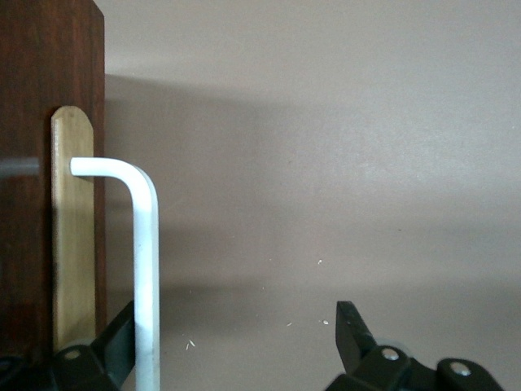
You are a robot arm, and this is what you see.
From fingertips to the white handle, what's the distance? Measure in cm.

8.3 centimeters

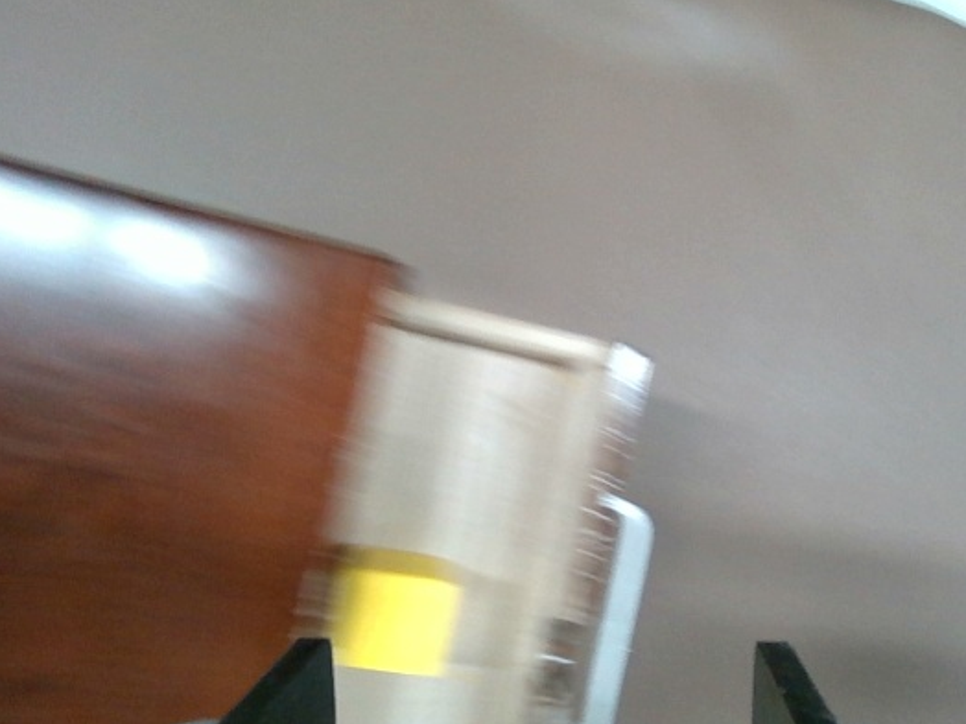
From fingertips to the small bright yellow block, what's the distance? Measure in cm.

22.6 centimeters

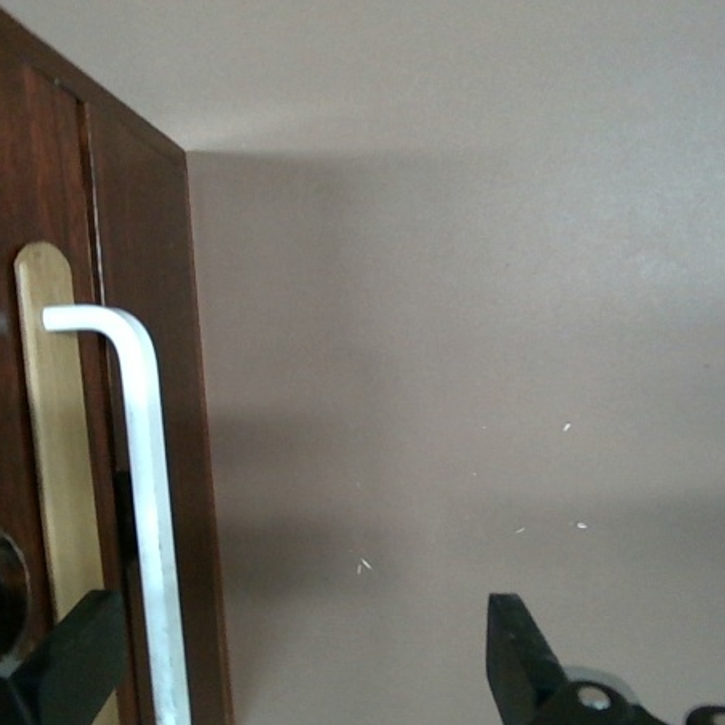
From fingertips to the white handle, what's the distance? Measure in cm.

9.8 centimeters

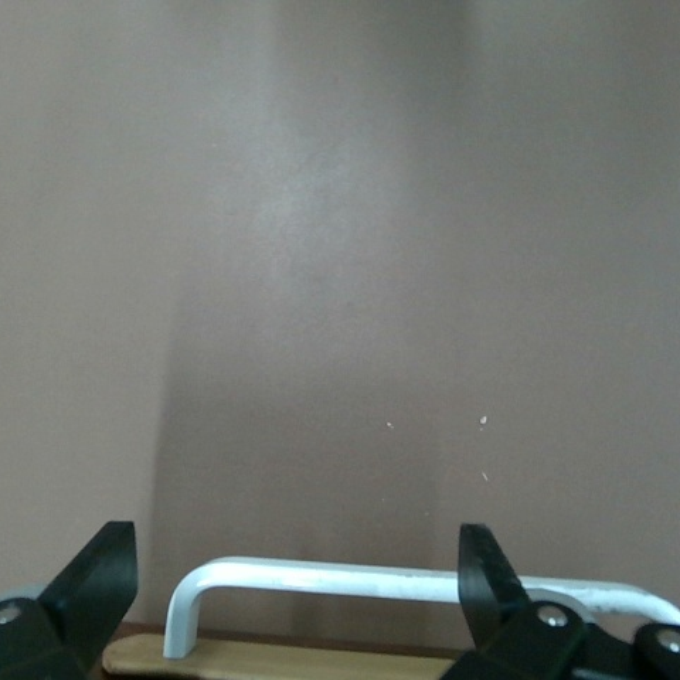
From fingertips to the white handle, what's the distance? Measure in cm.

9.5 centimeters

